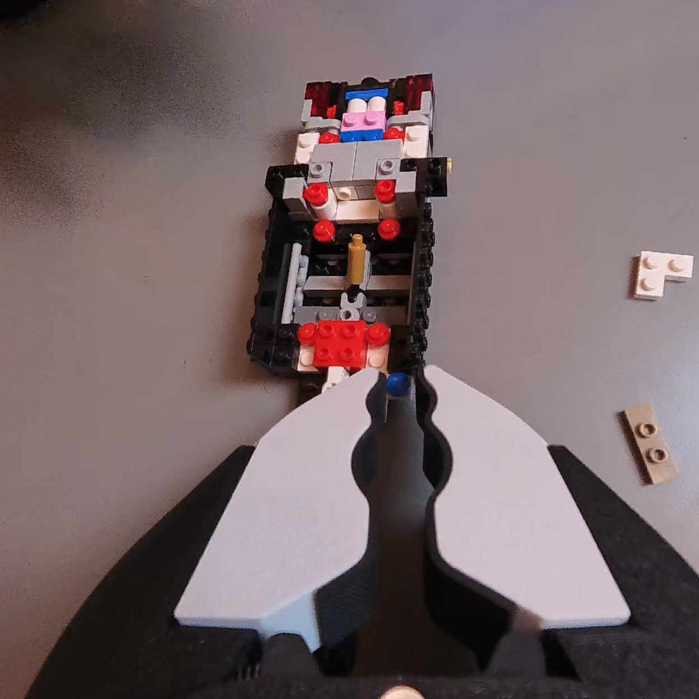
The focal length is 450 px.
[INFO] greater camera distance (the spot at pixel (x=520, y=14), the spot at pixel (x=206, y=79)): spot at pixel (x=206, y=79)
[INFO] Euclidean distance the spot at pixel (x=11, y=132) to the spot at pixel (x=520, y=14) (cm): 25
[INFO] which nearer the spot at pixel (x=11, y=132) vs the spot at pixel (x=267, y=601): spot at pixel (x=267, y=601)
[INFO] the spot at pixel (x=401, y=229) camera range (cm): 16
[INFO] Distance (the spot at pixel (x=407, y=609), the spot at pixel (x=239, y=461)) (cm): 8
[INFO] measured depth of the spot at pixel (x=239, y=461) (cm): 9
